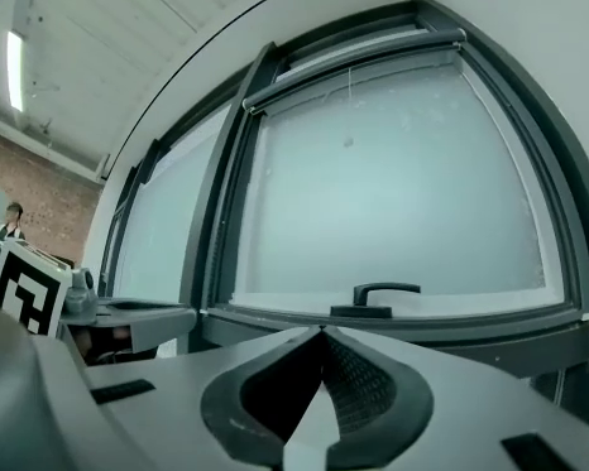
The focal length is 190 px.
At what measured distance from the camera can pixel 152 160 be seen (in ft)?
5.830

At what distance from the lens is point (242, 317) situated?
0.428 m

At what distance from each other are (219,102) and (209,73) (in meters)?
0.256

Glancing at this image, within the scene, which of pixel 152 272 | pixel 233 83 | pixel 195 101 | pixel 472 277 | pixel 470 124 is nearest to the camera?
pixel 472 277

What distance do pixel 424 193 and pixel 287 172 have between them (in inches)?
15.80

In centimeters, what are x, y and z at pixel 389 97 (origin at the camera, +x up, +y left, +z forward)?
(43.2, -28.4, 46.7)

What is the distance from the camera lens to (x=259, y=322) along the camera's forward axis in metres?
0.399

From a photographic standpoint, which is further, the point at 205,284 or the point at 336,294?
the point at 205,284

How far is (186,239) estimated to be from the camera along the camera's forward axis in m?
0.819

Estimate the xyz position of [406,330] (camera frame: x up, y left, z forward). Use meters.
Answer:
(-0.152, -0.171, 0.251)

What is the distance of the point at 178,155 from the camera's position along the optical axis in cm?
133.4

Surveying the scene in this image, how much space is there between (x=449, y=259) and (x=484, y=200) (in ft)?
0.503

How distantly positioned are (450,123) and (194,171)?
1167 mm

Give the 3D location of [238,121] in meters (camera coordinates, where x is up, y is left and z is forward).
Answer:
(0.446, 0.232, 0.687)

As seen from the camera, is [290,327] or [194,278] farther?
[194,278]

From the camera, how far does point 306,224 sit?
498 mm

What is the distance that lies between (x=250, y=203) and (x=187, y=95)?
5.103ft

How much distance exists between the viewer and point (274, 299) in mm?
480

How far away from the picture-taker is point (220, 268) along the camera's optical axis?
542 millimetres

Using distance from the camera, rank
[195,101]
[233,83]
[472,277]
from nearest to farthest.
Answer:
[472,277]
[233,83]
[195,101]

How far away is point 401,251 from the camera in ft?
1.156

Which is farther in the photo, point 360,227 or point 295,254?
point 295,254

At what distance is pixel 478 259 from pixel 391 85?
1.935 ft
